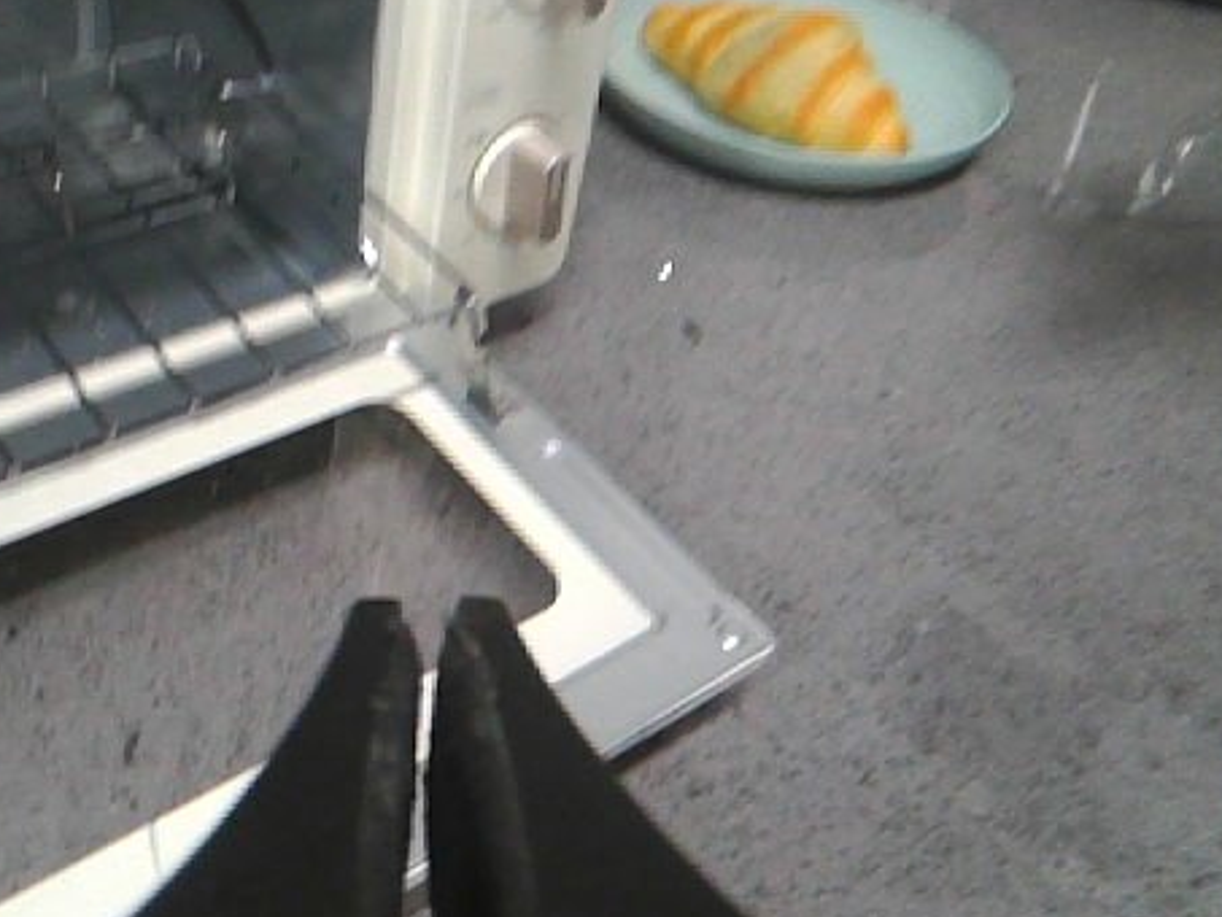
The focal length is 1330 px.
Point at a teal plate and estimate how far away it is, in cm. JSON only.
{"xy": [956, 87], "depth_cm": 65.2}
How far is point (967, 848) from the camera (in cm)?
32.9
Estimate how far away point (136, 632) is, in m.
0.361
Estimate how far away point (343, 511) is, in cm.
40.2
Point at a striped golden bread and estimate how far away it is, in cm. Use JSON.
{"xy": [789, 74], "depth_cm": 59.0}
